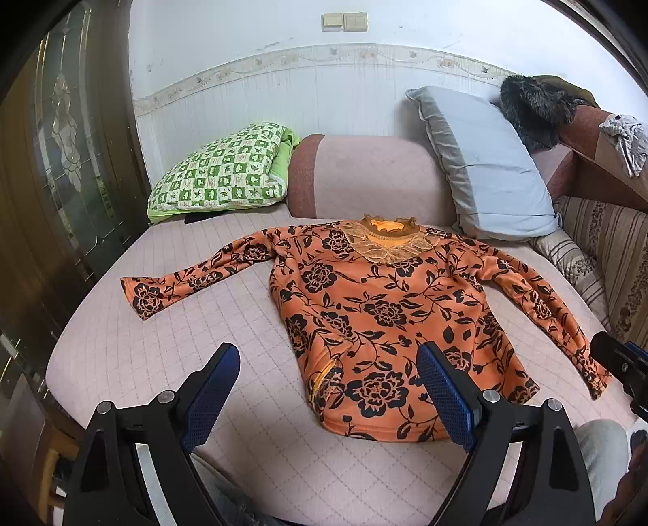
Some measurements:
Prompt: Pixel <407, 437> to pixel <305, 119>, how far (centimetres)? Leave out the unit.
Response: 101.0

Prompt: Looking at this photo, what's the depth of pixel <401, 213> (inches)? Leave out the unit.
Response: 27.6

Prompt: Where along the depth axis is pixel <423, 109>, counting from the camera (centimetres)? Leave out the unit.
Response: 65.3

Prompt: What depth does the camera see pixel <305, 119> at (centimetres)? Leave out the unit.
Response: 84.8

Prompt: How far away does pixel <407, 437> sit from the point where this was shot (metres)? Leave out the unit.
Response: 0.247

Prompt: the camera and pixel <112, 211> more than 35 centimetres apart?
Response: yes

